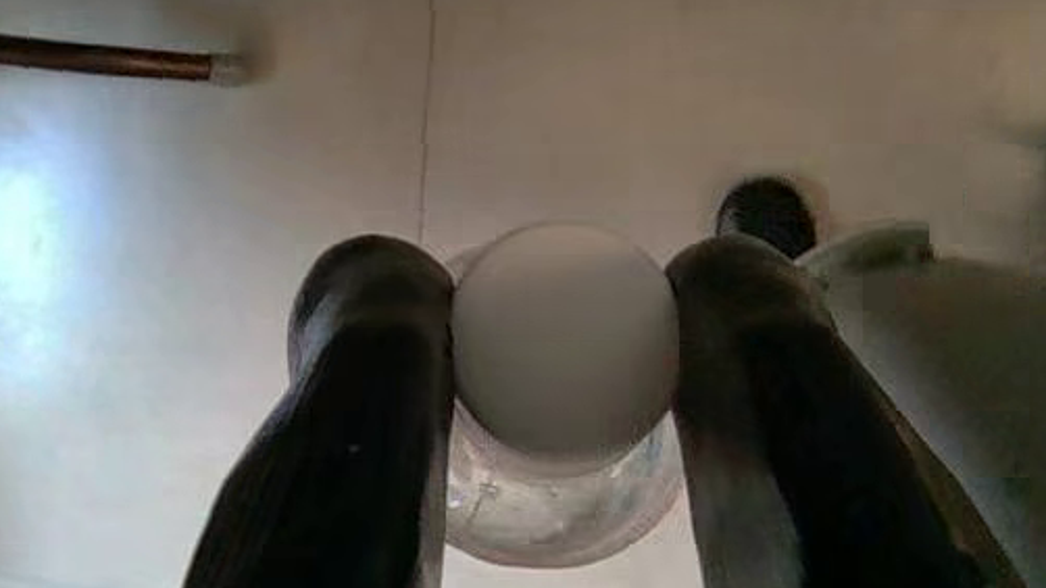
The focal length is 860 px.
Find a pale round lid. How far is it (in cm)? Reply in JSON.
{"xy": [567, 359], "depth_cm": 9.1}
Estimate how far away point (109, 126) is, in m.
0.73
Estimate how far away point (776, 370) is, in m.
0.07
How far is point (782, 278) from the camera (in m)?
0.09
